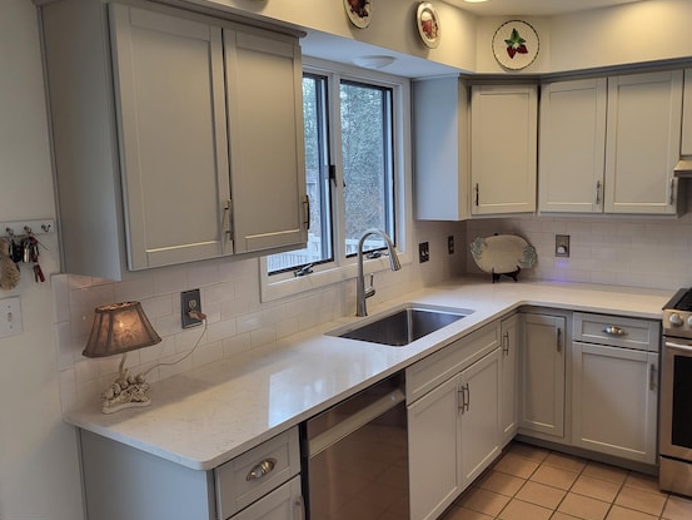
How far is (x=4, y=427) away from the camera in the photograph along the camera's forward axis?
5.66 feet

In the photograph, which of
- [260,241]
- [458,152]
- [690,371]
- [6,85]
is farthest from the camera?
[458,152]

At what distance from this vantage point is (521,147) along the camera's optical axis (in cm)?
344

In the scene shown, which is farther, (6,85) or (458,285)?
(458,285)

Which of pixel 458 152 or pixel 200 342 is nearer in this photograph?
pixel 200 342

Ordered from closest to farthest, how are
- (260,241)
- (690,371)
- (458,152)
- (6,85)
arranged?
1. (6,85)
2. (260,241)
3. (690,371)
4. (458,152)

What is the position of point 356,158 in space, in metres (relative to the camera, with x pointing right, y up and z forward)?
(0.05, 0.53, 3.14)

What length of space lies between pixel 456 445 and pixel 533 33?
2184 millimetres

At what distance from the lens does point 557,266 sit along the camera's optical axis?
3.77 meters

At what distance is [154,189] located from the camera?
5.71ft

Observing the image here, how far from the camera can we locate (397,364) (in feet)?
7.39

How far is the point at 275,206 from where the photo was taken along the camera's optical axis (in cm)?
215

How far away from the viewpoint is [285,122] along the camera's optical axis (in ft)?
7.09

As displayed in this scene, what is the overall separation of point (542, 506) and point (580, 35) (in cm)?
238

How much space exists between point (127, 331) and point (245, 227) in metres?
0.50

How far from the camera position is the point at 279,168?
2.15 m

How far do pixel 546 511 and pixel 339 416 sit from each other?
1.40 metres

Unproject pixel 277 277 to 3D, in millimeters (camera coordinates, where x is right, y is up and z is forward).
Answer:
(-298, -75, 2635)

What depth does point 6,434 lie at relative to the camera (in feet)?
5.68

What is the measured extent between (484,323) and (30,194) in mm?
1974

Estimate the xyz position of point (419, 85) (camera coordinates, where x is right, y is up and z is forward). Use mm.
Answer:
(414, 975, 3392)

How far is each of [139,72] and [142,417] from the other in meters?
1.00

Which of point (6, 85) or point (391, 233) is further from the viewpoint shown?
point (391, 233)
